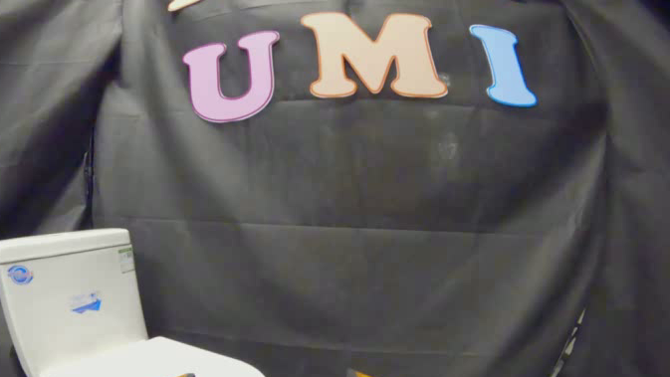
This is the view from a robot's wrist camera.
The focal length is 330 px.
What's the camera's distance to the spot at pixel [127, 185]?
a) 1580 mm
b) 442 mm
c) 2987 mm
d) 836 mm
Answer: d
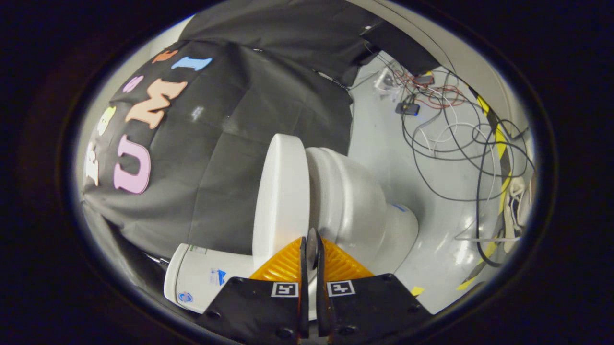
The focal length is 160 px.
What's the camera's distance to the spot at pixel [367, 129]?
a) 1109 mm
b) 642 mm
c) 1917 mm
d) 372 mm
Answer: b
